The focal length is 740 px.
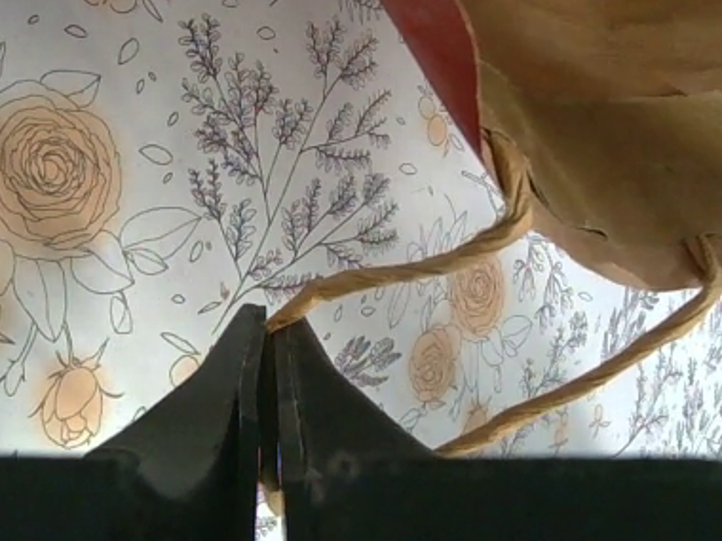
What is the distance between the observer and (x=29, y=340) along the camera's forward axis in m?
0.166

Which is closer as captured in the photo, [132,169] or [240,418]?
[240,418]

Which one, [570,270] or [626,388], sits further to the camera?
[626,388]

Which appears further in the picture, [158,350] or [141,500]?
[158,350]

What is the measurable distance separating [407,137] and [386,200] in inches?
1.06

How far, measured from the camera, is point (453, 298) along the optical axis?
0.291m

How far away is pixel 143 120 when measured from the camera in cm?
18.9

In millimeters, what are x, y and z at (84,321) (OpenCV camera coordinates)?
(-68, 13, 176)

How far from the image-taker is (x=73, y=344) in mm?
174

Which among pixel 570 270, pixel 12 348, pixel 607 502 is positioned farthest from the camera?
pixel 570 270

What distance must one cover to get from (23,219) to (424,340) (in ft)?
0.513

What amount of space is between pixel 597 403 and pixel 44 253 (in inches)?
11.59

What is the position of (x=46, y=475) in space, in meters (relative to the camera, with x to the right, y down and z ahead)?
(-0.014, 0.009, 0.033)

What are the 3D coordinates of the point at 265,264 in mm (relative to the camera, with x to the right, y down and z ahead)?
(-29, -2, 220)

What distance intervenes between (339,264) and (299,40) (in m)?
0.074

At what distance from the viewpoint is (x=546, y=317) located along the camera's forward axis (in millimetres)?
345

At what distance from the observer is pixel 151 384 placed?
19.1 cm

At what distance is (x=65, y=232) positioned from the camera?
0.172 meters

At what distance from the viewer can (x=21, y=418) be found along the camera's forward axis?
0.164m

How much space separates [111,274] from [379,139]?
114mm

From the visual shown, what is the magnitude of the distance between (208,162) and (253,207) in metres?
0.020

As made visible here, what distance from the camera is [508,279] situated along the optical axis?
1.055ft

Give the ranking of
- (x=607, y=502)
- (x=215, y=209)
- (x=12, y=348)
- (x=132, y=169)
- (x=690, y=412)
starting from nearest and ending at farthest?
(x=607, y=502)
(x=12, y=348)
(x=132, y=169)
(x=215, y=209)
(x=690, y=412)
